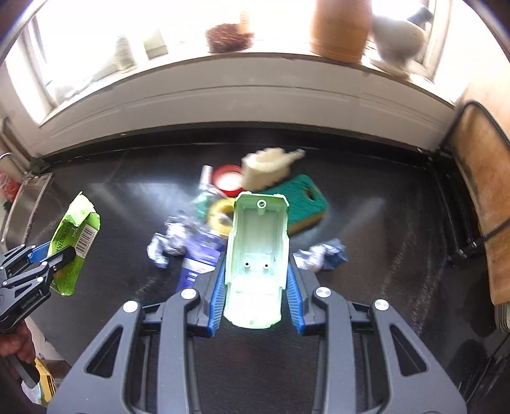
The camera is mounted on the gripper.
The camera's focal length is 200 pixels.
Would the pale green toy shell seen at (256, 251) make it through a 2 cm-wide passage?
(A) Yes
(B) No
B
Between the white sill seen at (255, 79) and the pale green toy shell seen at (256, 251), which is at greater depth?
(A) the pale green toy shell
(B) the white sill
B
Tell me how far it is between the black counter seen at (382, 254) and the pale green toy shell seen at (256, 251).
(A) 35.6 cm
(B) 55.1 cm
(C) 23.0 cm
C
